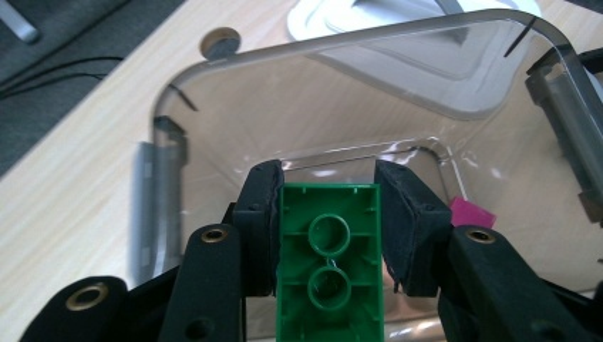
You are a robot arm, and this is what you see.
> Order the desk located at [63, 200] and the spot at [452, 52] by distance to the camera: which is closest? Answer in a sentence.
The spot at [452, 52] sits closer.
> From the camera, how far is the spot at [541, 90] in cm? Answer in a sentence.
I'd estimate 18.4 cm.
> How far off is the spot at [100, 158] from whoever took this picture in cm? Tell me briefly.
Roughly 32.4 cm from the viewpoint.
